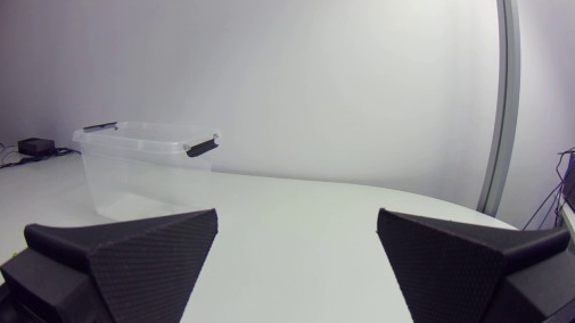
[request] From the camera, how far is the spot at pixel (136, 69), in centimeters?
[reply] about 76.3 centimeters
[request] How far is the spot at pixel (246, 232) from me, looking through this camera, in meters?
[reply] about 0.473 meters
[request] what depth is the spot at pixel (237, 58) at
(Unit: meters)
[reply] about 0.742 meters
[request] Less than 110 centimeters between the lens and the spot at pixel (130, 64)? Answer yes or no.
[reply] yes
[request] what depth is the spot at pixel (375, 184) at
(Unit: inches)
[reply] about 32.5 inches
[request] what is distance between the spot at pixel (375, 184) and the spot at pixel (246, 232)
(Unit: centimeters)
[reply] about 51.3 centimeters
